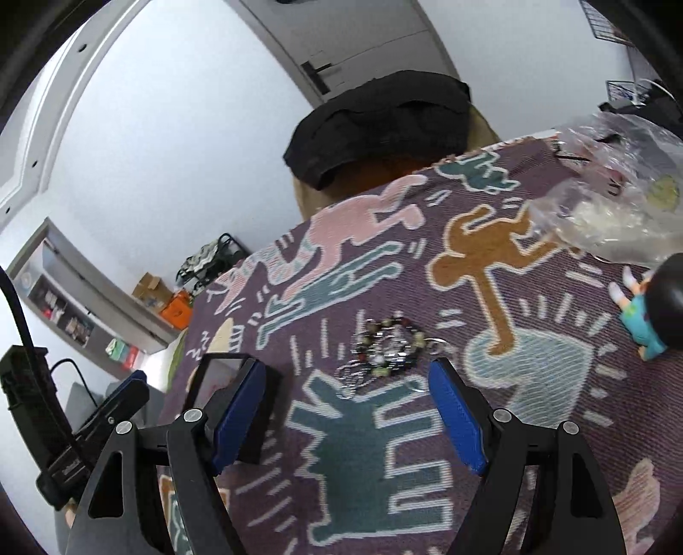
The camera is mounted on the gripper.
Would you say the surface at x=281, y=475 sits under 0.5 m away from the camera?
yes
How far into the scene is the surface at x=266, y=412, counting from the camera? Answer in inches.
In this image, the depth of the surface at x=266, y=412 is roughly 10.5 in.
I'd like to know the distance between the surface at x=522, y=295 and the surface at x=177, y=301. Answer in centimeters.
The distance separating the surface at x=522, y=295 and the surface at x=177, y=301 is roughly 269.5 cm.
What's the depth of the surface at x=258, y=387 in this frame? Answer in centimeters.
The range from the camera to the surface at x=258, y=387 is 9.8 cm.
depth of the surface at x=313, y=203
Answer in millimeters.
The surface at x=313, y=203 appears at a camera distance of 609 mm.
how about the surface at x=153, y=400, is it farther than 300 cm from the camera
no
